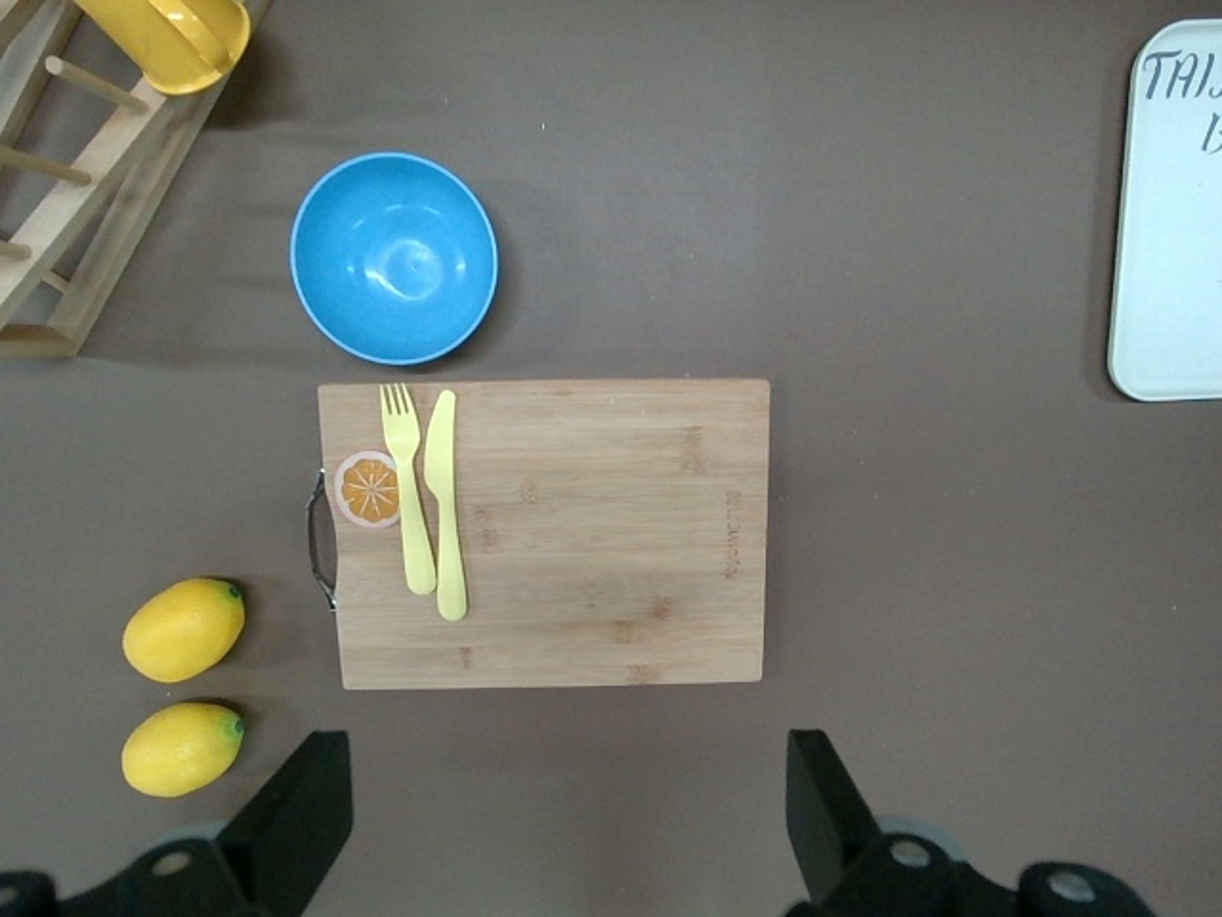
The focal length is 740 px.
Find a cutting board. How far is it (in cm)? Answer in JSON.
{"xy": [613, 497], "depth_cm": 55.3}
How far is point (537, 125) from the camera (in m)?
0.520
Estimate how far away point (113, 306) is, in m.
0.533
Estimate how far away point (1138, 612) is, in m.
0.597
